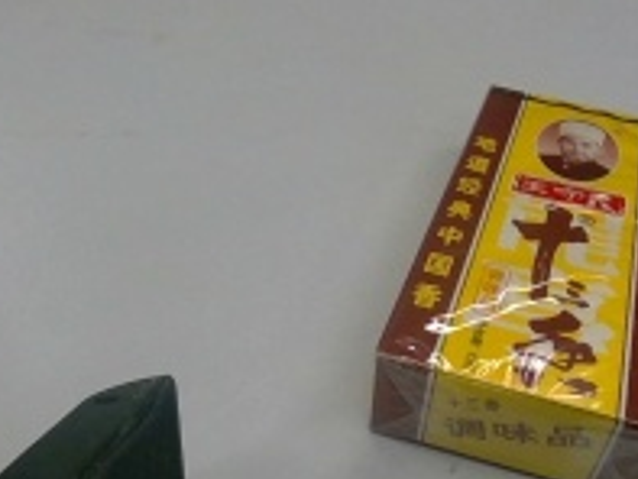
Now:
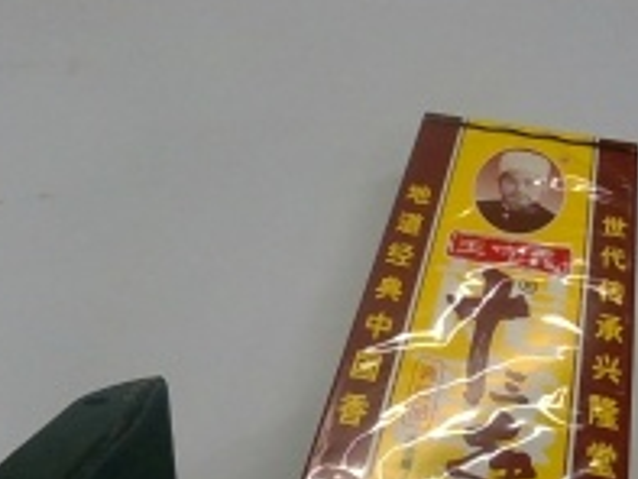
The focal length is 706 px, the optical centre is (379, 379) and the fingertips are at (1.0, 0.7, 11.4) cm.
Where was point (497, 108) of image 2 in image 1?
[555, 90]
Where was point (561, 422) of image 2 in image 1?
[619, 324]
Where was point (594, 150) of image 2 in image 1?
out of view
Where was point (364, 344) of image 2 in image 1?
[436, 248]
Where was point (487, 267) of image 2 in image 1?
[548, 202]
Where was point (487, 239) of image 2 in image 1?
[548, 182]
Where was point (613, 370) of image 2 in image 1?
out of view
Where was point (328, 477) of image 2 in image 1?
[404, 345]
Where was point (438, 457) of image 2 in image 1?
[506, 339]
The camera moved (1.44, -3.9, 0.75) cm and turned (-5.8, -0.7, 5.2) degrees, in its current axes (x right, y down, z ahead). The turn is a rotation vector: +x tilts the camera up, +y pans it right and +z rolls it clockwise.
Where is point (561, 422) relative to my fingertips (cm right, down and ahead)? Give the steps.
Match in image 1: (619, 324)
Lens distortion: small
Corrected for the turn = (619, 324) rotated by (5.8, 0.7, -5.2) degrees = (623, 228)
Disparity in y = 228 - 422 = -194 px
Pixels from centre = 228 - 379 = -151 px
Depth = (focal length × move down - pixels from centre × move ahead) / disparity = (706 × (-3.9) - (-151) × 0.75) / (-194) = (-2753.4 - (-113.25)) / (-194) = -2640.15 / (-194) = 13.6 cm
Right of the camera = (x - centre x) × depth / focal length = (561 - 379) × 13.6 / 706 = 3.5 cm
Down from the camera = (y - centre y) × depth / focal length = (422 - 379) × 13.6 / 706 = 0.8 cm
From the fingertips = (right, down, depth) - fingertips = (3.5, 0.8, 13.6) - (1.0, 0.7, 11.4) = (2.5, 0.1, 2.2) cm
Would closing now pinch that exact spot? no
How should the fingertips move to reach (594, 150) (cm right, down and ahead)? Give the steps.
Match in image 1: out of view, so can't triangulate
Depth by eye ≈ 18.5 cm
Right of the camera = (x - centre x) × depth / focal length = (594 - 379) × 18.5 / 706 = 5.6 cm
Down from the camera = (y - centre y) × depth / focal length = (150 - 379) × 18.5 / 706 = -6.0 cm
From the fingertips = (right, down, depth) - fingertips = (5.6, -6.0, 18.5) - (1.0, 0.7, 11.4) = (4.6, -6.7, 7.1) cm
Would closing now pinch that exact spot? no
